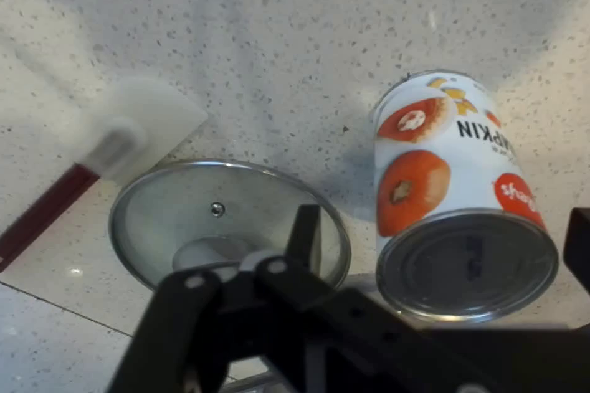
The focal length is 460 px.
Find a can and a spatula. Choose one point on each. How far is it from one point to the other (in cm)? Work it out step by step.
Can: pixel (461, 175), depth ≈ 18.1 cm
Spatula: pixel (42, 216), depth ≈ 32.2 cm
Offset in the image plane ≈ 26.5 cm
Depth offset = 32.2 - 18.1 = 14.1 cm
Straight-line distance = √(offset in the image plane² + depth offset²) = √(26.5² + 14.1²) = 30.0 cm
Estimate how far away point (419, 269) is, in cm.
18.6
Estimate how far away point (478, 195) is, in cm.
17.0
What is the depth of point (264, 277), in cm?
11.0
